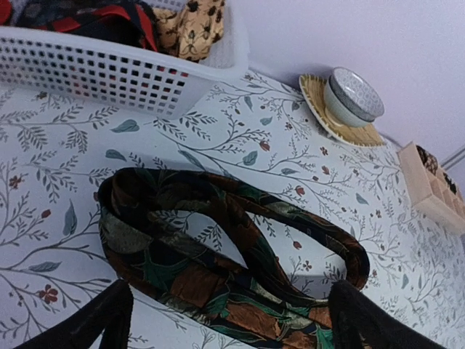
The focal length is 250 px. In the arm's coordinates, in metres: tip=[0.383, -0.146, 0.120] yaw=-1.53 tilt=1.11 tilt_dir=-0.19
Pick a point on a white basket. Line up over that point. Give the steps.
White basket: pixel (162, 85)
Spot straight below the gripper: (176, 307)
Gap right in the picture ≈ -0.048 m
Gap up in the picture ≈ 0.172 m
Picture right, in the arm's axes = (cos(yaw), sin(yaw)) = (cos(-1.53), sin(-1.53)) = (0.041, -0.999)
Picture up, in the arm's axes = (-sin(yaw), cos(yaw)) = (0.999, 0.041)
Move = gap right · picture right + gap up · picture up = -0.048 · (0.041, -0.999) + 0.172 · (0.999, 0.041) = (0.170, 0.055) m
New position = tip + move = (0.383, -0.146) + (0.170, 0.055) = (0.553, -0.091) m
Distance to move = √(0.170² + 0.055²) = 0.179 m
Lined up to begin with (within 0.02 m)? 0.179 ≥ 0.02, so no
